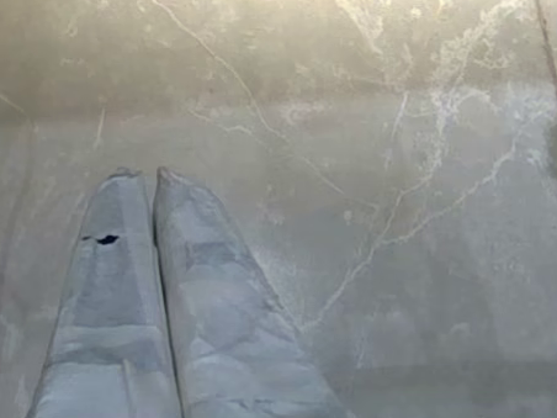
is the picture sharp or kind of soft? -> it's a bit soft and blurry, without much fine detail.
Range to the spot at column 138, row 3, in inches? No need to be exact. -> 30 inches.
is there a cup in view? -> no, there's no cup.
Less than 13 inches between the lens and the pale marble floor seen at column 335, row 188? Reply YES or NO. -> NO.
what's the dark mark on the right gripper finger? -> it's on the left finger, not the right.
